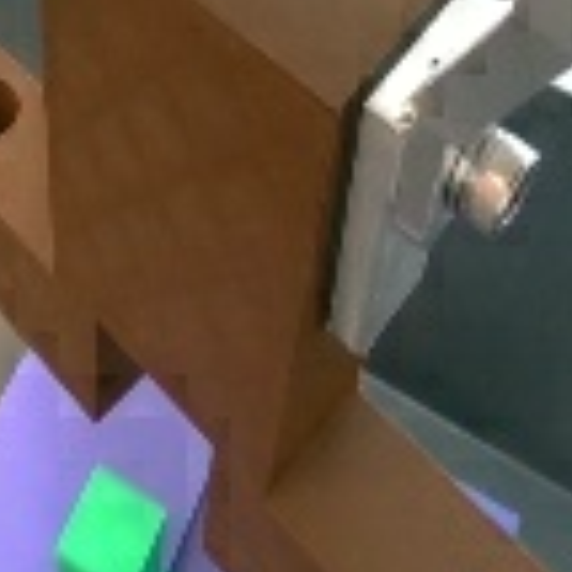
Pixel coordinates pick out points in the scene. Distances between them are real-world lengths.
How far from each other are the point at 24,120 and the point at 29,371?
7.67 inches

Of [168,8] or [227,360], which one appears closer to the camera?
[168,8]

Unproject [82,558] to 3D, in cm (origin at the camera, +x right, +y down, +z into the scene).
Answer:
(-7.2, 7.3, 28.7)

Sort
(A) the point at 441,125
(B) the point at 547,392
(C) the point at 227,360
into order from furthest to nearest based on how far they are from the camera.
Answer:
(B) the point at 547,392
(C) the point at 227,360
(A) the point at 441,125

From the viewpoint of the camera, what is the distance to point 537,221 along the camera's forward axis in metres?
0.412

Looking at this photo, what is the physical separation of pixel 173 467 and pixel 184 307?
0.762 ft

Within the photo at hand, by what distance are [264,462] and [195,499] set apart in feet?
0.730

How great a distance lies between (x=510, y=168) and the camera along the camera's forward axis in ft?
0.362

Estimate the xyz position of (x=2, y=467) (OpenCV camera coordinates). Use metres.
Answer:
(-0.125, 0.060, 0.354)

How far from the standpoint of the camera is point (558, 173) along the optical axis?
1.311ft

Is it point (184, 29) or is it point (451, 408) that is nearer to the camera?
point (184, 29)

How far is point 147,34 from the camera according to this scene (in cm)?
12.4

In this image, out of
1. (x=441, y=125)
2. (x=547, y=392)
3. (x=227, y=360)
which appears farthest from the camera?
(x=547, y=392)

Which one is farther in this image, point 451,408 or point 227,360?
point 451,408

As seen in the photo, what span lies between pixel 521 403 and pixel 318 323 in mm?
347

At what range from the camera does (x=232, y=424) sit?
0.505 ft

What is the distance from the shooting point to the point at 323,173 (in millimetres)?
112

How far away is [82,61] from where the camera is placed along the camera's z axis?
13.7cm

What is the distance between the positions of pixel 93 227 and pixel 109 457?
0.734 feet

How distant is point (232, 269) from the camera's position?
134 mm

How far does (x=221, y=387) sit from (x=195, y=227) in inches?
1.02

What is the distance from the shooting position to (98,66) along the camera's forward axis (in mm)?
136

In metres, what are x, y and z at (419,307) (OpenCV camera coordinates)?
(0.069, 0.009, 0.455)
